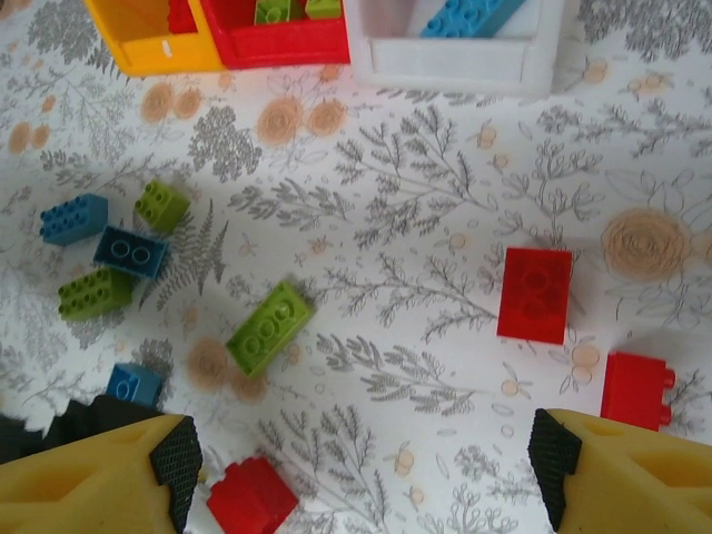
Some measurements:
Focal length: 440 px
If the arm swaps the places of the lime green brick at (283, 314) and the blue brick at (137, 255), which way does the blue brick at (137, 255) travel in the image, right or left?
right

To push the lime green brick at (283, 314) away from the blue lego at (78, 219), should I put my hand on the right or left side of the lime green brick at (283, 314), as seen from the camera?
left

